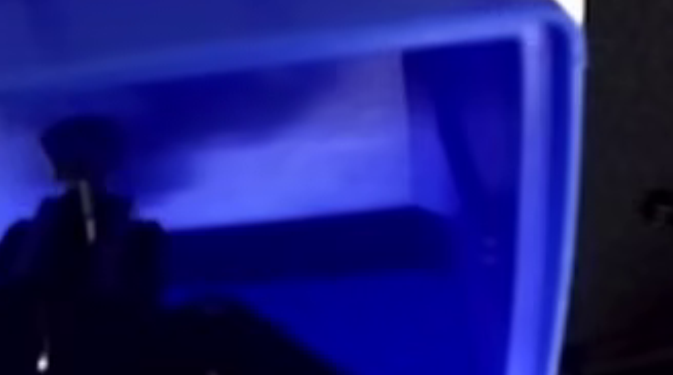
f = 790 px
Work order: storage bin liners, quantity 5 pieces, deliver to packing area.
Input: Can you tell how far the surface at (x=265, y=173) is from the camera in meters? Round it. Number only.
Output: 0.19
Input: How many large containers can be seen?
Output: One
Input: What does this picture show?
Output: A blurry close view of the inside of a blue bin, with a dark shape at the left and a dark background at the right.
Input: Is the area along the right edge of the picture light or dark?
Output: Mostly dark
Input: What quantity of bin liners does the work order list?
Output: 5 pieces
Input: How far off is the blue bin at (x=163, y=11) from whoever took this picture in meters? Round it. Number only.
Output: 0.11
